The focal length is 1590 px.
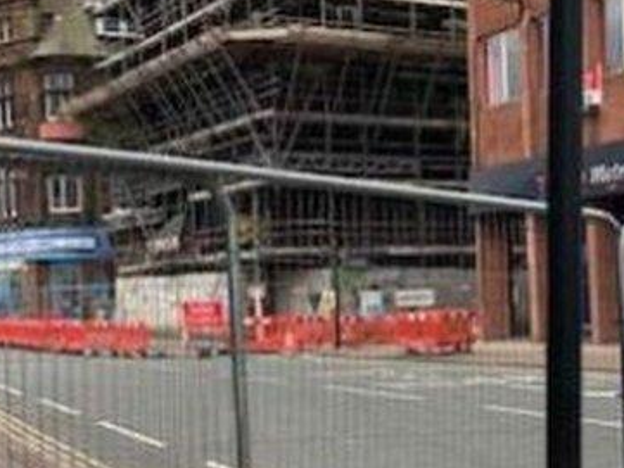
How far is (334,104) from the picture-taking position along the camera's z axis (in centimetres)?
5744

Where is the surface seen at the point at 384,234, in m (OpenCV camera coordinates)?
(0.30, 0.00, 6.47)

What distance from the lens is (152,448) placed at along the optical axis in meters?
5.50

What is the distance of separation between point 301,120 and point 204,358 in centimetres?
5042

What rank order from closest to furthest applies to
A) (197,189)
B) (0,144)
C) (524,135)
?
(0,144)
(197,189)
(524,135)

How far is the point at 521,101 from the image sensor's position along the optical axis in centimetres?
3862

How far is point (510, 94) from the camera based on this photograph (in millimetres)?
39221

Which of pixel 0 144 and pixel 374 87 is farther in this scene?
pixel 374 87

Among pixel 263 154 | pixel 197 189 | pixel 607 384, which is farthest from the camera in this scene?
pixel 263 154

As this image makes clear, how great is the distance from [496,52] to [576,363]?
3598cm

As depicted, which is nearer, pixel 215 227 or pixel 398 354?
pixel 215 227

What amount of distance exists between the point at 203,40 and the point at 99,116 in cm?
1675

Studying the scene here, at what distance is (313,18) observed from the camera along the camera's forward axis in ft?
186

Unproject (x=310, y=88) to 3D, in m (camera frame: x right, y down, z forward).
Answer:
(-0.05, -5.19, 56.80)

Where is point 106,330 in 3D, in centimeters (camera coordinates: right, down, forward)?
(-66, 31, 519)

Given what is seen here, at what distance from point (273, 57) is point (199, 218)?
50.7 m

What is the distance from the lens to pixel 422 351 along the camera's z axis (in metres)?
6.05

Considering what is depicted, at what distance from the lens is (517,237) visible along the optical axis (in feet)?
28.7

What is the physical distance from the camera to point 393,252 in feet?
21.5

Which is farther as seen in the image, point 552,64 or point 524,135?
point 524,135

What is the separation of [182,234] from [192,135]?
183 feet

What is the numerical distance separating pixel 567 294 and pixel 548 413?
0.36 meters

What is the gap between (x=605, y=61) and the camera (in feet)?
115
